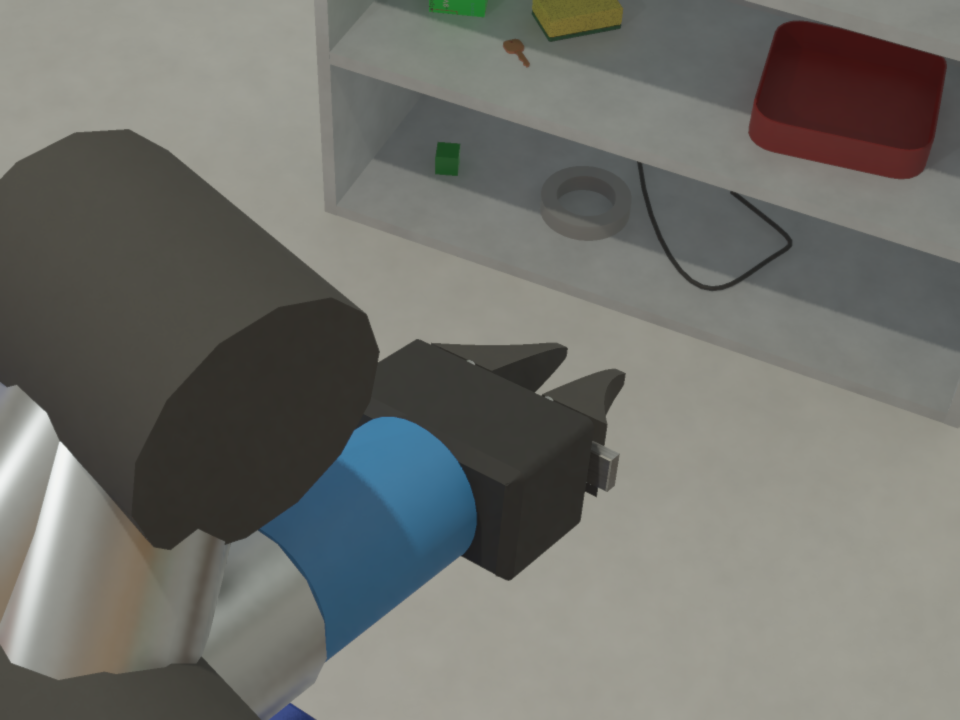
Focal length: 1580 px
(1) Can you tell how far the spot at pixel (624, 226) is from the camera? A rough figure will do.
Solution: approximately 2.0m
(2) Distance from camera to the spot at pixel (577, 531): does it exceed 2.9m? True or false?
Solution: false
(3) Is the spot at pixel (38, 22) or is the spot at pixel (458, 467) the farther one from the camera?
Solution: the spot at pixel (38, 22)
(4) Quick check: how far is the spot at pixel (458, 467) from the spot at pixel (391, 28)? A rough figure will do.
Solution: approximately 1.4m
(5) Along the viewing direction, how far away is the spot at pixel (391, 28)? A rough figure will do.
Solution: approximately 1.9m
